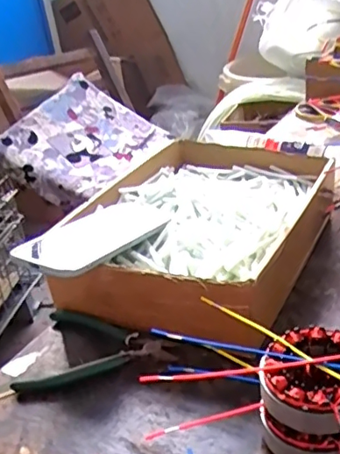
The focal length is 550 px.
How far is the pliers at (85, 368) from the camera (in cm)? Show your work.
Edges: (9, 387), (161, 343)
Actual size parallel to the image plane ≈ 15.7 cm
Size in the image = sqrt((161 - 9)^2 + (387 - 343)^2) = 158 px
Depth = focal length * actual size / size in the image = 550 * 15.7 / 158 = 54.7 cm
